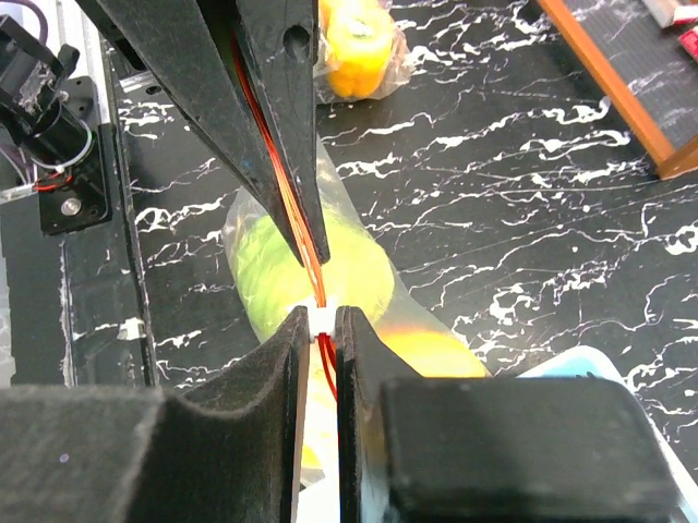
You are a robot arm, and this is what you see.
(1) Of the spot at pixel x=431, y=110 and the yellow pepper at x=354, y=44, which is a longer way from the camera?
Solution: The spot at pixel x=431, y=110 is the more distant one.
(2) Give me the depth of the spot at pixel x=359, y=323. Measure in millimetres.
Solution: Somewhere near 121 mm.
(3) distance camera the spot at pixel x=490, y=41
Measure in millimetres.
Solution: Estimated at 512 mm.
(4) distance from camera to the spot at pixel x=218, y=172 (millimetres)?
Solution: Roughly 457 mm.
(5) How far is the yellow pepper at x=354, y=44 to the spot at pixel x=359, y=323 (millimetres)?
Solution: Roughly 370 mm in a straight line.
(6) How much distance separates the camera from the spot at pixel x=538, y=485 (millimetres)?
Solution: That's 29 mm.
(7) What distance is there between the spot at pixel x=44, y=84 and the spot at pixel x=433, y=227 (millimetres)?
Solution: Approximately 376 mm.
(8) What's the camera depth reading for the spot at pixel x=433, y=227 (millimetres)?
Solution: About 429 mm from the camera.
